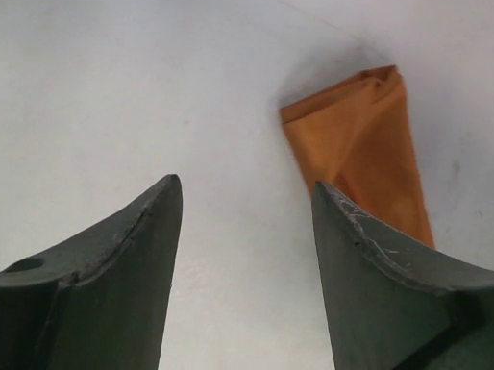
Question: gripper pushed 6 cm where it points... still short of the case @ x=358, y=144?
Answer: Yes.

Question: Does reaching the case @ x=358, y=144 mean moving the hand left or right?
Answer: right

